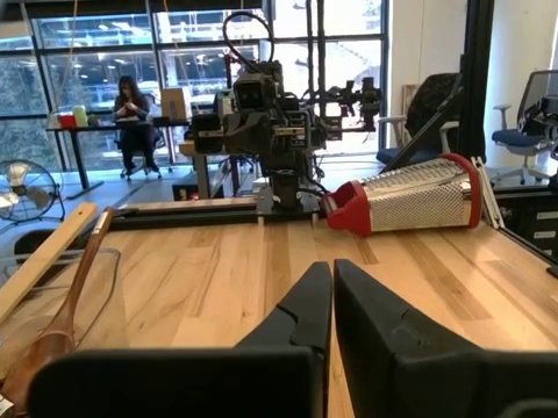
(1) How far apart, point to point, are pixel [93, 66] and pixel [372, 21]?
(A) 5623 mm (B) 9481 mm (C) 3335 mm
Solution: (C) 3335 mm
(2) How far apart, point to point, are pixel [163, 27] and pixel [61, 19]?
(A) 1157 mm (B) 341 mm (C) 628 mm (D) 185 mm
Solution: (A) 1157 mm
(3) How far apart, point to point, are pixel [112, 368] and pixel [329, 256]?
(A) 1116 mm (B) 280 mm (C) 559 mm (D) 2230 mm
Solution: (C) 559 mm
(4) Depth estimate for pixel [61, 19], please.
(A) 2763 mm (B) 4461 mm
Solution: (B) 4461 mm
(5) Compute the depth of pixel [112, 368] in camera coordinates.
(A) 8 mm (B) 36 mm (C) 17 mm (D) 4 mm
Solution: (B) 36 mm
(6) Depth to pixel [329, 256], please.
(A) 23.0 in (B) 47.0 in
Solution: (A) 23.0 in
